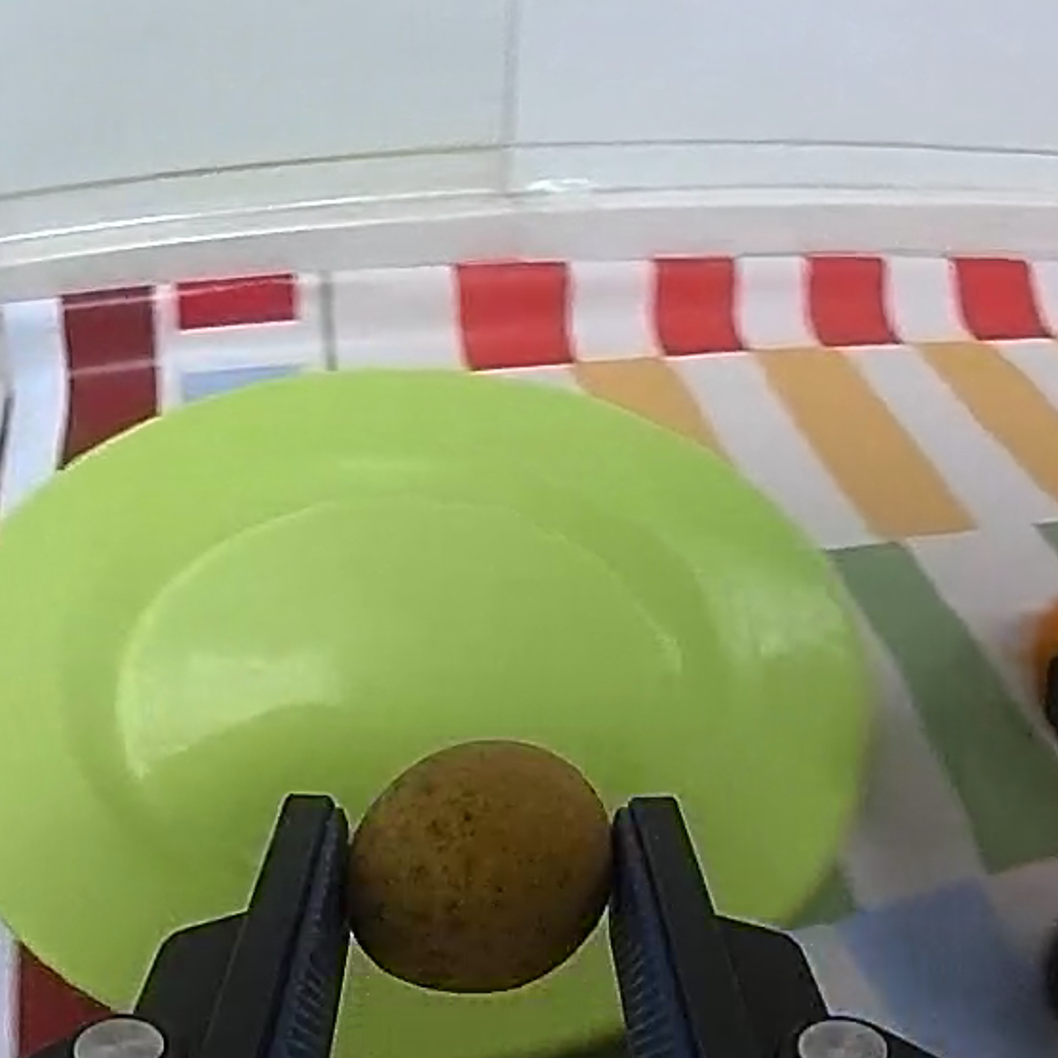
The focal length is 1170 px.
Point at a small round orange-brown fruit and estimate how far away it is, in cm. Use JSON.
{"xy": [474, 885], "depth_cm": 10.9}
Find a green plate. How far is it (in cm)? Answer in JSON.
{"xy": [305, 585], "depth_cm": 29.7}
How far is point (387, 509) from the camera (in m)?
0.322
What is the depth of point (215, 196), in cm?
38.0
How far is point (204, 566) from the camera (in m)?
0.300
